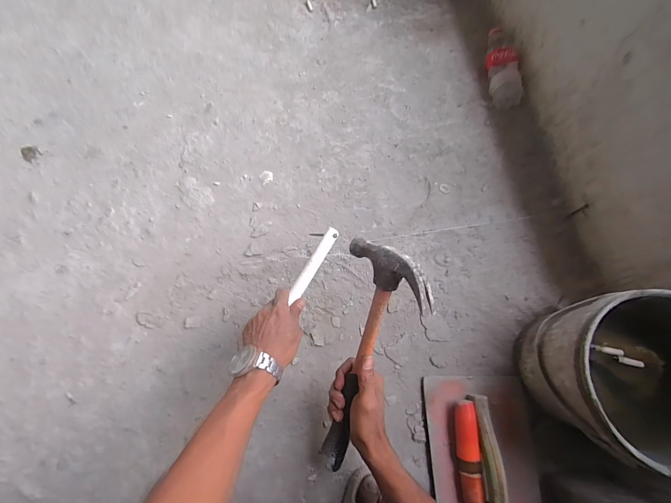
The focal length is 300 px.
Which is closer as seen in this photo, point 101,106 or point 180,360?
point 180,360

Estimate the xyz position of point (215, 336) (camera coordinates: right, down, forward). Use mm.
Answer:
(-209, 148, 526)

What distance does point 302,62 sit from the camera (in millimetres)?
708

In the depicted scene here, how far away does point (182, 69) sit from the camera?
69.2cm

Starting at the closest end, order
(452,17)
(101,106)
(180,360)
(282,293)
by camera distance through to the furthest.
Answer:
(282,293) → (180,360) → (101,106) → (452,17)

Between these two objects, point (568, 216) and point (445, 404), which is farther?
point (568, 216)

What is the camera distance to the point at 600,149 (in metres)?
0.523

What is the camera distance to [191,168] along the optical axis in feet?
2.032

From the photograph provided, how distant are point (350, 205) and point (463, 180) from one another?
0.808ft

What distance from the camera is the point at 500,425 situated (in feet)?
1.622

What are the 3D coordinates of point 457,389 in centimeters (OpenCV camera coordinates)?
(20.1, 22.7, 49.9)

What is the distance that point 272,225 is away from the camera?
1.928ft

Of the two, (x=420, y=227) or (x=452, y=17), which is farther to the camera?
(x=452, y=17)

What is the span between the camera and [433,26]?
0.755 meters

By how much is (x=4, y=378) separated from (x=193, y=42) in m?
0.766

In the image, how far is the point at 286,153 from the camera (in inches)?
25.09

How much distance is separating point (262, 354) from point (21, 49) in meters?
0.922

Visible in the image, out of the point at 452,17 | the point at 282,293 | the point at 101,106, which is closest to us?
the point at 282,293

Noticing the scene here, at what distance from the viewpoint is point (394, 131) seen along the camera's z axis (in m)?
0.654

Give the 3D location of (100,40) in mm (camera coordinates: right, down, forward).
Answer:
(-551, -494, 708)

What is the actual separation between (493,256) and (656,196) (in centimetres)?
23.3

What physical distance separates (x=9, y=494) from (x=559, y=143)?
3.626 feet

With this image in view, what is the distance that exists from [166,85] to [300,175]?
379 mm
